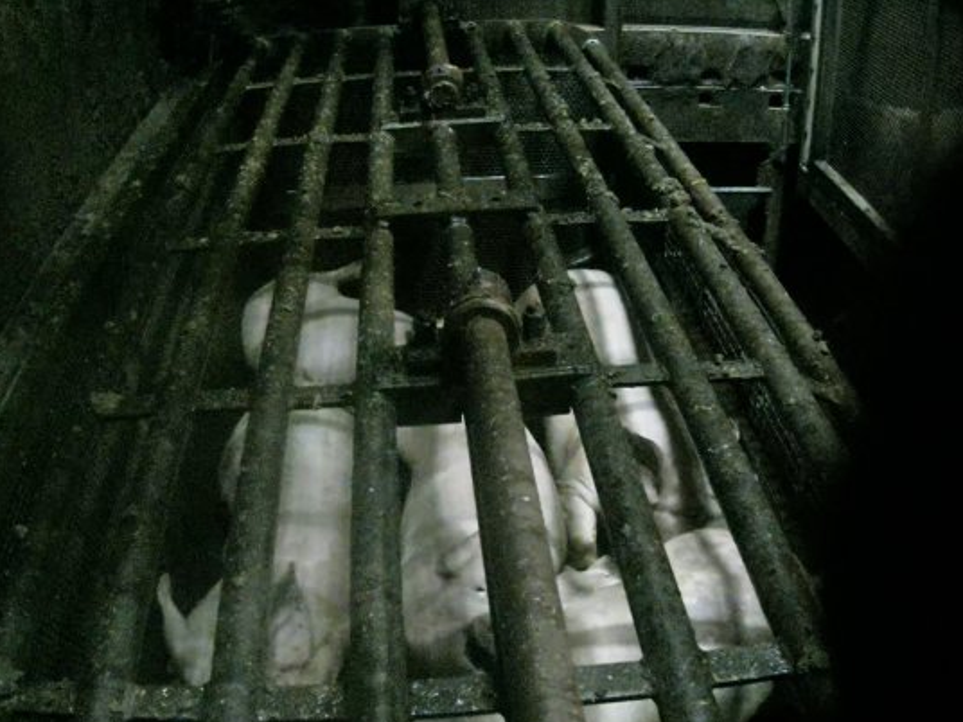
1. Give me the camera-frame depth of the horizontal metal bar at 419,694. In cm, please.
156.4 centimeters
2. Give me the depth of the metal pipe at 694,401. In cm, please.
204.4 centimeters
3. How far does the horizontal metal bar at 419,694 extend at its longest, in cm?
101.6 centimeters
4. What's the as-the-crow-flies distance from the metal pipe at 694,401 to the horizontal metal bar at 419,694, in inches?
29.2 inches
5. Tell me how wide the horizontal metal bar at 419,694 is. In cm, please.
3.7 centimeters
